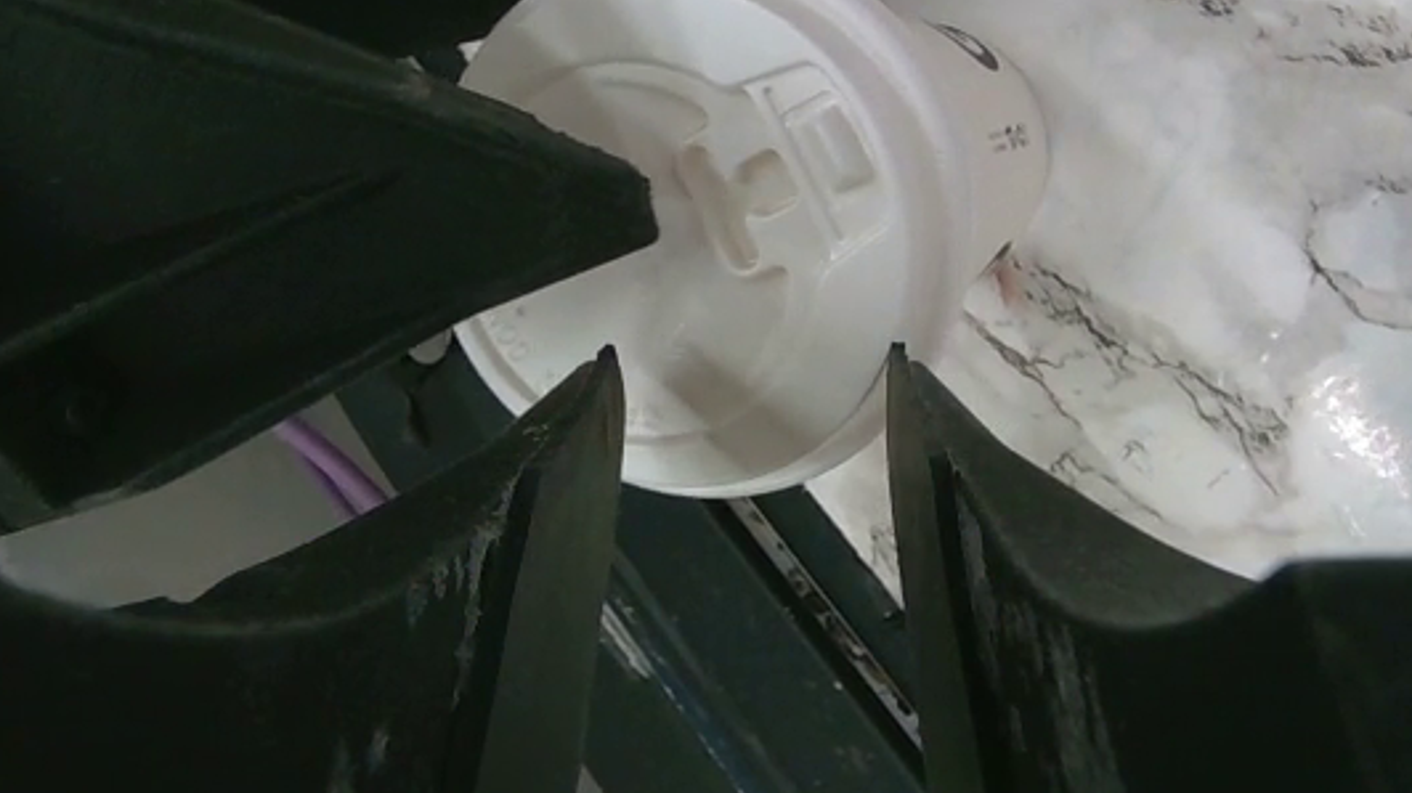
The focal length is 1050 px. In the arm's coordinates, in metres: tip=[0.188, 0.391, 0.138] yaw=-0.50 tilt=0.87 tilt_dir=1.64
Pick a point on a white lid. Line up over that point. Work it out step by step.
White lid: at (725, 64)
Spot straight below the gripper: (765, 376)
Offset right in the image ≈ -0.004 m
Offset up in the image ≈ 0.045 m
Image right, in the arm's axes = (cos(yaw), sin(yaw)) = (cos(-0.50), sin(-0.50)) = (0.878, -0.479)
Image up, in the arm's axes = (-sin(yaw), cos(yaw)) = (0.479, 0.878)
Move = offset right × image right + offset up × image up = -0.004 × (0.878, -0.479) + 0.045 × (0.479, 0.878) = (0.018, 0.041) m
Target = tip + move = (0.188, 0.391) + (0.018, 0.041) = (0.206, 0.432) m
Length of the move = √(0.018² + 0.041²) = 0.045 m
Lined up before moving (within 0.02 m)? 0.045 ≥ 0.02, so no
